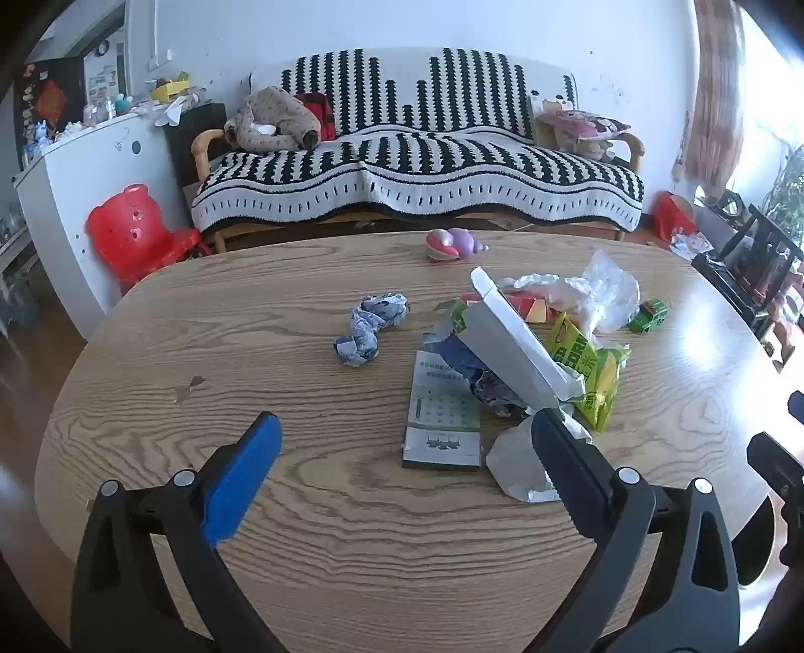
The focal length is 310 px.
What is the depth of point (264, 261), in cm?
42.9
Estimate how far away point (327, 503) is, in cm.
18.9
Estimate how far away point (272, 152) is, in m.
0.899
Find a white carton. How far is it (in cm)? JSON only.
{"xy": [507, 346], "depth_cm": 18.8}
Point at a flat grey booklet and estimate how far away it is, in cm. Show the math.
Pixel: (442, 417)
Opposite edges: (408, 408), (480, 410)
Size in pixels = sqrt((480 - 408)^2 + (410 - 408)^2) = 72 px
True size ≈ 5.6 cm
Depth = focal length * true size / size in pixels = 310 * 5.6 / 72 = 24.1 cm
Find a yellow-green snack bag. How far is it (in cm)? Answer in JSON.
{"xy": [595, 368], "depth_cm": 21.0}
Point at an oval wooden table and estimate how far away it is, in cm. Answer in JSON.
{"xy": [311, 542], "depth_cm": 16.6}
